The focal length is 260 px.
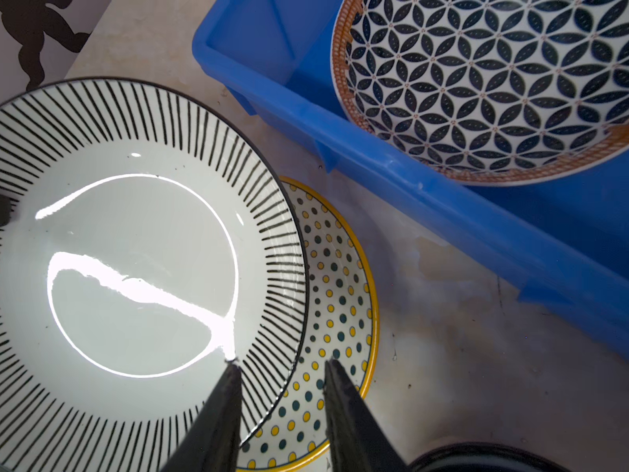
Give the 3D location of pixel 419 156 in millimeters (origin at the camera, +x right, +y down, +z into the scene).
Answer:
(73, -54, 197)

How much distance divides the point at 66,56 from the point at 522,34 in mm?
614

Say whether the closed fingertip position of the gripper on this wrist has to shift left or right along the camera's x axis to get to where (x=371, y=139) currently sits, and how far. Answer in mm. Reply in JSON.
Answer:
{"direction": "right", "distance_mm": 40}

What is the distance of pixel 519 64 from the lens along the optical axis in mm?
204

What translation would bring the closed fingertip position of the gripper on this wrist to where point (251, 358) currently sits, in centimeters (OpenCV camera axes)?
(-2.4, 2.0, 5.6)

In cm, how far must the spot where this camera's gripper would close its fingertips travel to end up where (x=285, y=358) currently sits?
5.0

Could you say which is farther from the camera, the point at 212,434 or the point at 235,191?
the point at 235,191

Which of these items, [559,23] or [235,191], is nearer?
[235,191]

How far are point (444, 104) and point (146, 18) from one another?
0.400 meters

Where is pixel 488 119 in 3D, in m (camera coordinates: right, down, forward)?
(0.122, -0.079, 0.203)

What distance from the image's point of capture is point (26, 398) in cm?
13.3

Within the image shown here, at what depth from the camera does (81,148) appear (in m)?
0.132

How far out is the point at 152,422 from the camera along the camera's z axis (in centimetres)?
14.7

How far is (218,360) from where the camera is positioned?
0.156 metres

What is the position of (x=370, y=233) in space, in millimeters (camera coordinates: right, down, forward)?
(43, -3, 222)

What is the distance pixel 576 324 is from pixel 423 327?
3.26 inches

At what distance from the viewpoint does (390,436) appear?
0.199 meters

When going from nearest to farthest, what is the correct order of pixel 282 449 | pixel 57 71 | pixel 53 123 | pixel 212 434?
pixel 212 434
pixel 53 123
pixel 282 449
pixel 57 71

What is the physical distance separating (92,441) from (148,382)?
3.7 centimetres

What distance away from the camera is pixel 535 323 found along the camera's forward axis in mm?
193

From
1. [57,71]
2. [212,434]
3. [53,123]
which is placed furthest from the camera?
[57,71]

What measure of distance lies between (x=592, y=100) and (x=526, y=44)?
0.057 meters

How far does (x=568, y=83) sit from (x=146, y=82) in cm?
26.0

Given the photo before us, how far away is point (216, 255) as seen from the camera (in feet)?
0.507

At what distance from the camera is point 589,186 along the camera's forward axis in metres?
0.194

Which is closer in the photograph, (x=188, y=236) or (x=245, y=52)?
(x=188, y=236)

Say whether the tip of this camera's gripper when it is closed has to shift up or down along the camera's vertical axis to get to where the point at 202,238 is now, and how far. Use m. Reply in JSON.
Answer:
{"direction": "up", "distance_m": 0.045}
